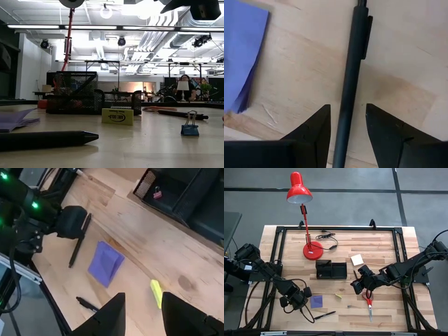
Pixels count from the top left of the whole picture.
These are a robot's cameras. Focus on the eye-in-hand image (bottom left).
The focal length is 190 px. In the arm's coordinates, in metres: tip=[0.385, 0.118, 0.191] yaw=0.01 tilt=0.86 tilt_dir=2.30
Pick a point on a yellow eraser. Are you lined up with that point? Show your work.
Yellow eraser: at (155, 293)
Where the gripper would land if it went straight down: (222, 308)
Offset right in the image ≈ -0.099 m
Offset up in the image ≈ 0.026 m
Image right, in the arm's axes = (cos(yaw), sin(yaw)) = (cos(0.01), sin(0.01)) = (1.000, 0.010)
Image up, in the arm's axes = (-sin(yaw), cos(yaw)) = (-0.010, 1.000)
Move = offset right × image right + offset up × image up = -0.099 × (1.000, 0.010) + 0.026 × (-0.010, 1.000) = (-0.099, 0.025) m
New position = tip + move = (0.385, 0.118) + (-0.099, 0.025) = (0.286, 0.143) m
Distance to move = √((-0.099)² + 0.025²) = 0.102 m
Lined up (within 0.02 m)? 0.102 ≥ 0.02, so no
